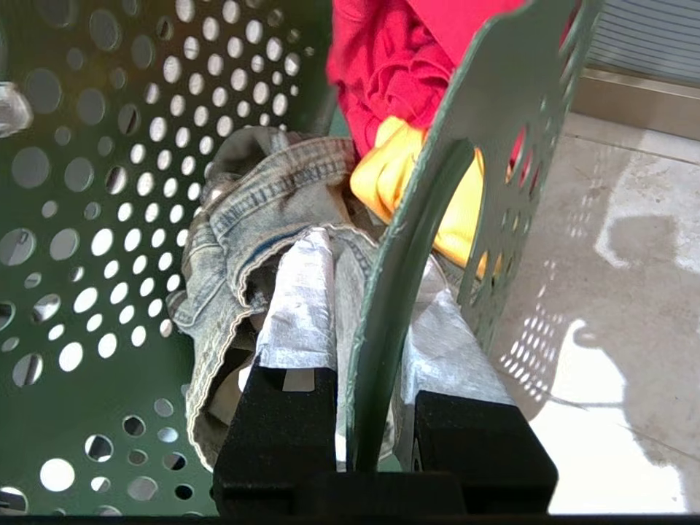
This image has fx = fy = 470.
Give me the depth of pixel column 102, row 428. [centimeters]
26.7 cm, roughly.

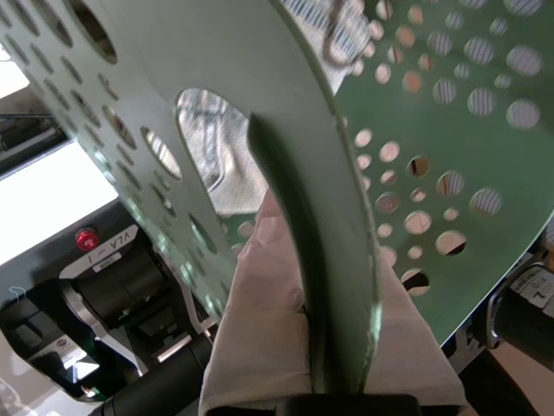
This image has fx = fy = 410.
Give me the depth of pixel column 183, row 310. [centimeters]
73.8 cm, roughly.

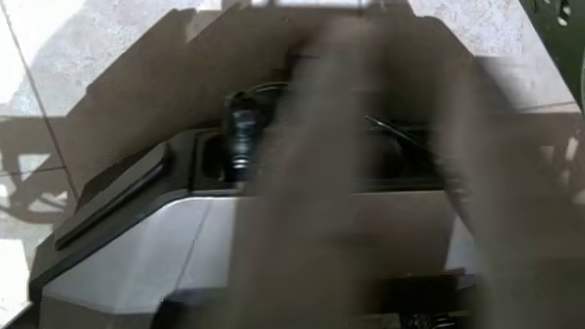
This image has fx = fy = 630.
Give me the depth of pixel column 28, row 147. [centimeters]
72.1 cm, roughly.

